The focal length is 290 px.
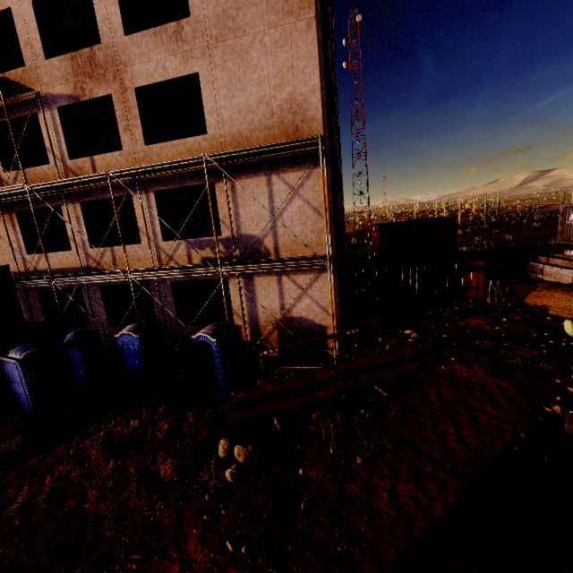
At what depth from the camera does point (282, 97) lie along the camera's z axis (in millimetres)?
10508

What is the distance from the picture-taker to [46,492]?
688 cm

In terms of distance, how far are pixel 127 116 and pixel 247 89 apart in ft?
17.5

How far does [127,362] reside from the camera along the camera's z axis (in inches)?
441

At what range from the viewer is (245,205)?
11.7 m

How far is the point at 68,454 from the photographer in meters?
8.07

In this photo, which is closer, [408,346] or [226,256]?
[408,346]

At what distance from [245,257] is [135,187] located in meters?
5.80

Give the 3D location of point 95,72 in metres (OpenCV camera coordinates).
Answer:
(-7.89, -8.82, 11.83)

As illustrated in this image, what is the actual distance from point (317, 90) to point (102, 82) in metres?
8.98

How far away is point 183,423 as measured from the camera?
8844 millimetres

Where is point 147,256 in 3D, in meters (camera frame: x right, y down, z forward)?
(-6.43, -1.38, 13.23)

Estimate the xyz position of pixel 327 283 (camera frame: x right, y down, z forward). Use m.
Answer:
(1.66, -0.13, 11.68)

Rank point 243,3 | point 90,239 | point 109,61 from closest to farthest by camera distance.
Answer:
1. point 243,3
2. point 109,61
3. point 90,239

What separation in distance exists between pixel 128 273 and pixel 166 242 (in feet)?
7.20

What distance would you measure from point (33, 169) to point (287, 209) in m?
12.4

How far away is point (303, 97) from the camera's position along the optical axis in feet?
34.0

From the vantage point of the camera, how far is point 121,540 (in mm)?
5621

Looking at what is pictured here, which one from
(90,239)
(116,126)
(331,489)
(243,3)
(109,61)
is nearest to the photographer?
(331,489)

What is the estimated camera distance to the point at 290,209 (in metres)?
11.3

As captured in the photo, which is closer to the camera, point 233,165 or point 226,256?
point 233,165

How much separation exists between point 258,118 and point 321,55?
9.85ft

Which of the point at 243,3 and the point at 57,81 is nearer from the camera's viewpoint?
the point at 243,3
